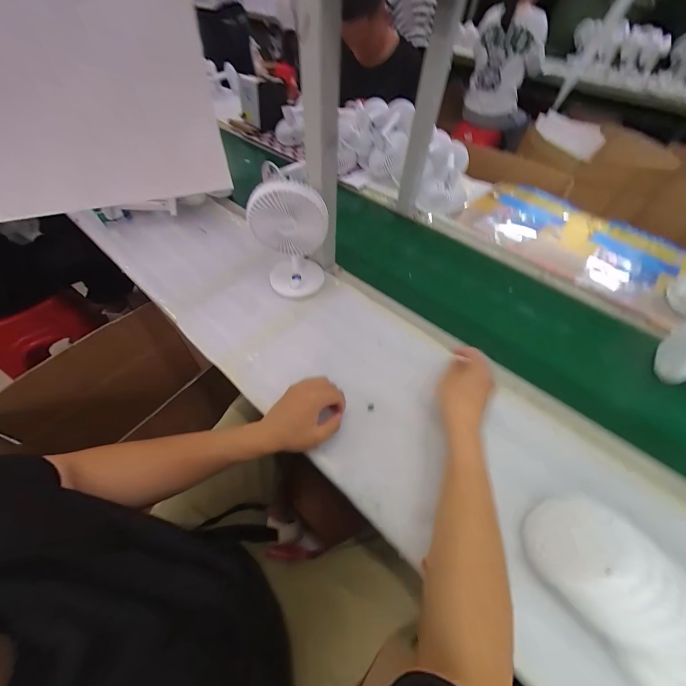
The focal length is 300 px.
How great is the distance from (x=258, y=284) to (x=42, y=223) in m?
0.947

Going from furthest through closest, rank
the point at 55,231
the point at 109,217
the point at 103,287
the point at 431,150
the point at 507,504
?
the point at 103,287
the point at 55,231
the point at 431,150
the point at 109,217
the point at 507,504

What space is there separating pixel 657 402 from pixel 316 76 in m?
0.765

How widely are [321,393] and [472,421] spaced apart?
0.205 m

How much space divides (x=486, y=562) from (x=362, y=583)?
0.228 metres

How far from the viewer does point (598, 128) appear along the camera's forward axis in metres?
1.527

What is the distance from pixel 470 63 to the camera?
2.020 m

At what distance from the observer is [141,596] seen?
221 millimetres

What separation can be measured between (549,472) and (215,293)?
664 millimetres

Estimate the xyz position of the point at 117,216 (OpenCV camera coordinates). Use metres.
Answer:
(-0.582, -0.327, 0.778)

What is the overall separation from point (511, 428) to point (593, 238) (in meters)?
0.667

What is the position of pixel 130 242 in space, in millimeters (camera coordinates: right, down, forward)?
(-526, -249, 748)

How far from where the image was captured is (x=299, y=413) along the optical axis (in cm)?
42.1

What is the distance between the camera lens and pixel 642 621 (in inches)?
11.48

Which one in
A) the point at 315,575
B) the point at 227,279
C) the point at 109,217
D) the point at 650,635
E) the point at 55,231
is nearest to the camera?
the point at 650,635

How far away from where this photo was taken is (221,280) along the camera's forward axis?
2.213ft

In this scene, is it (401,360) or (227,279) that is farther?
(227,279)

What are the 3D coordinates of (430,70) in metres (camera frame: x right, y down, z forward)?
(0.170, -0.527, 0.583)

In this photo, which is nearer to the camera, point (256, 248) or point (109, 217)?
point (256, 248)

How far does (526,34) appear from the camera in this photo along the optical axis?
5.589 feet

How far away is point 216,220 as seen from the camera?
0.807 m

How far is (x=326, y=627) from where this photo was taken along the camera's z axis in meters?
0.420
